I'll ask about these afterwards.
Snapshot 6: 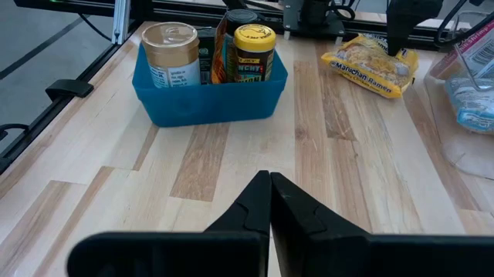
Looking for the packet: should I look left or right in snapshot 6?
right

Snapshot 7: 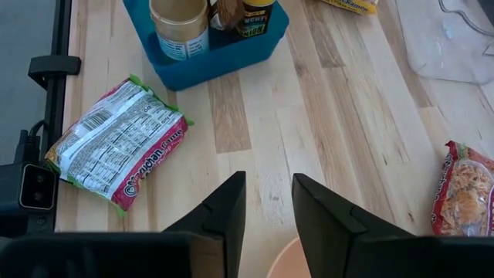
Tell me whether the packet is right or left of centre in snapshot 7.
left

